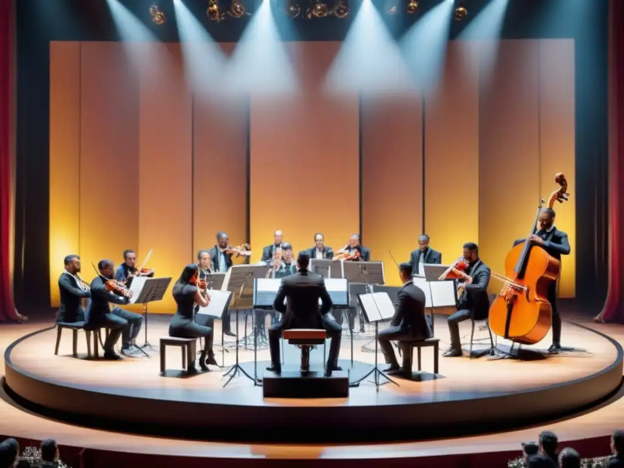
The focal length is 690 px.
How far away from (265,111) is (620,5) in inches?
209

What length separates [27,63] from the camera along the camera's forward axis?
1087cm

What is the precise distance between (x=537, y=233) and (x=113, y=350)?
455 cm

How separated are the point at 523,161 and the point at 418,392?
6236mm

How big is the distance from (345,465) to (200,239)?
646 cm

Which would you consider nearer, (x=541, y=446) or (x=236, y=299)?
(x=541, y=446)

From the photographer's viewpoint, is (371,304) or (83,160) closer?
(371,304)

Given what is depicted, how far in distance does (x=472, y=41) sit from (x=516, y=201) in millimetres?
2558

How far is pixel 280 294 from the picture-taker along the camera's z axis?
5.74 meters

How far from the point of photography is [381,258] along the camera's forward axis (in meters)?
10.7

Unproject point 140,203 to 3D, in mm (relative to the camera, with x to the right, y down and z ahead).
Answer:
(-2609, -468, 10477)

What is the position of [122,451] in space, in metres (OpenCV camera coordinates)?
(-1.32, 1.53, 4.82)

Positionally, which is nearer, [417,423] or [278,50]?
[417,423]

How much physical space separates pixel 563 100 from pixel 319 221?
4.25 meters

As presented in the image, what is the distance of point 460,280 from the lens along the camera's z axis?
25.6 feet

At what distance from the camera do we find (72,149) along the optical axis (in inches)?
422

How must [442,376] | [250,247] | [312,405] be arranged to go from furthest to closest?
1. [250,247]
2. [442,376]
3. [312,405]

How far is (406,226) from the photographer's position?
10609 millimetres

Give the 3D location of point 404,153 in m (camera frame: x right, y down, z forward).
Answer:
(1.44, -1.25, 10.66)

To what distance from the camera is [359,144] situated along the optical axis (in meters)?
10.7

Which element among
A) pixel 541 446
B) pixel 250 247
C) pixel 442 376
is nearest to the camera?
pixel 541 446

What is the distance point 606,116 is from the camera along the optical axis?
35.6 ft

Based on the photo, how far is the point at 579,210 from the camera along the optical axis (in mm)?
10977
